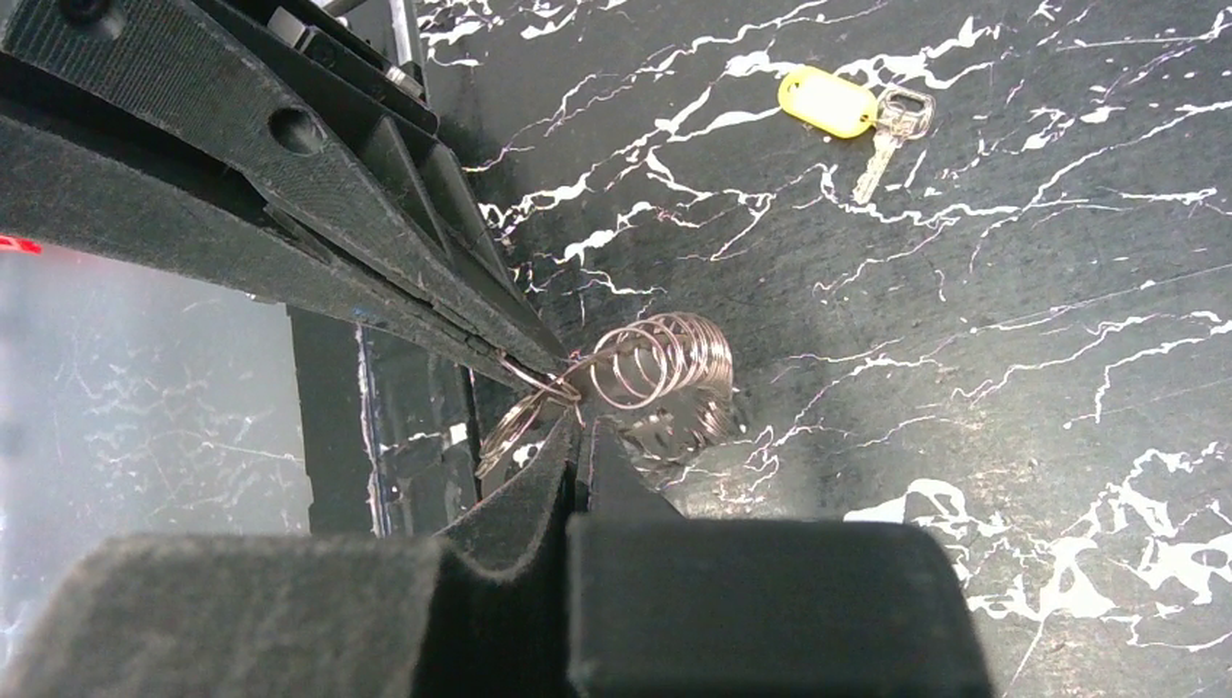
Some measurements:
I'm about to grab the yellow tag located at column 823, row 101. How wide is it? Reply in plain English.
Close to 0.9 inches.
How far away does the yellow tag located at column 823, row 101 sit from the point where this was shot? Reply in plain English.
11.1 inches from the camera.
